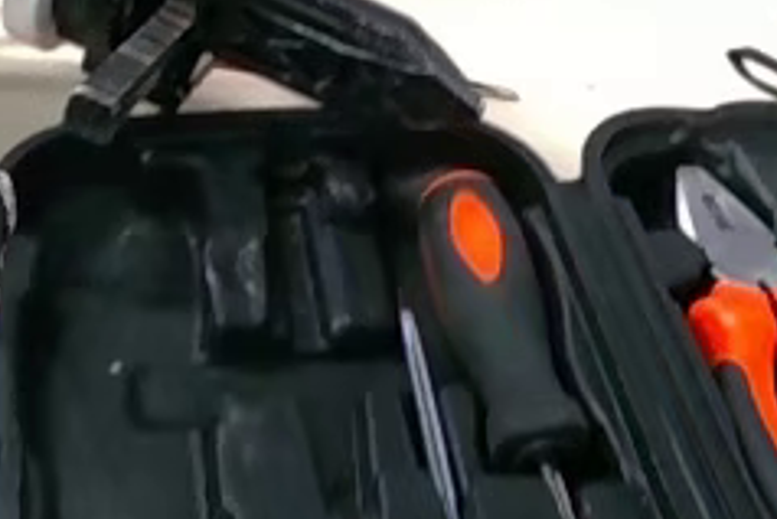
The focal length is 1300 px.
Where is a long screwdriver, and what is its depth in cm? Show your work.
Pixel: (478, 262)
Endpoints: (467, 374), (551, 346)
Span in the image = √((551 − 467)² + (374 − 346)²) = 89 px
Physical span ≈ 2.0 cm
Depth = focal length × physical span / span in the image = 1300 × 2.0 / 89 = 29.2 cm
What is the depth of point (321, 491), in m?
0.254
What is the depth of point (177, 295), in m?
0.298
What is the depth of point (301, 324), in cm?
28.8
